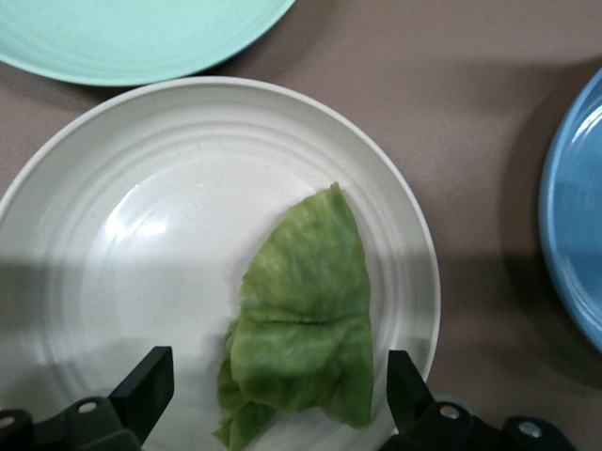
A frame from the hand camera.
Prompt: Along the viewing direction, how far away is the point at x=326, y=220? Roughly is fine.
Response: ~7 in

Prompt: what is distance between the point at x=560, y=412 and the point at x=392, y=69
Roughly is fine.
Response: ~8 in

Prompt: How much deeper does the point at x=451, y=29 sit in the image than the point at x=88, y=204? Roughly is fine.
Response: ~1 in

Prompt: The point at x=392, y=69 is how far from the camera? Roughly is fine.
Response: ~8 in

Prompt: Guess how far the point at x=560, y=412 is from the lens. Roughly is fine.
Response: ~8 in

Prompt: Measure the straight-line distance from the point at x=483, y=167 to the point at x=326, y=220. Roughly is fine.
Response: ~4 in

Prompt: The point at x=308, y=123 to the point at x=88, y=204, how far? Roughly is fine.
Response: ~4 in

